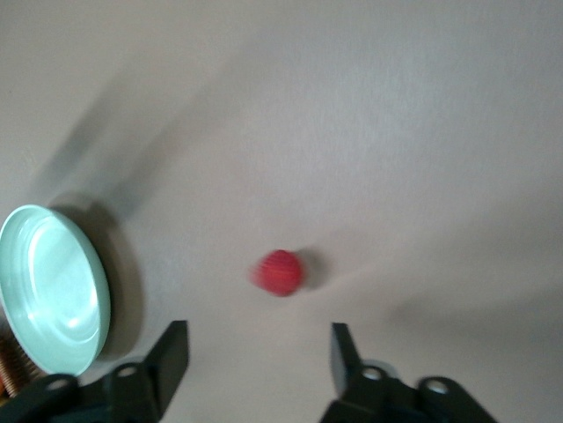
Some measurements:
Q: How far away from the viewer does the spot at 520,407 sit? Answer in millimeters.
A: 199 millimeters.
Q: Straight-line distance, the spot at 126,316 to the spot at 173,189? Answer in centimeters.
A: 15.6 centimeters.
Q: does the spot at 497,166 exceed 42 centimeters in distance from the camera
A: No.
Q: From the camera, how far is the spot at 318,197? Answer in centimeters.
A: 24.2 centimeters.
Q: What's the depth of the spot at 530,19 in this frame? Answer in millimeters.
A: 176 millimeters.
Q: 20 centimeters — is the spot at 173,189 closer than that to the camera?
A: No.
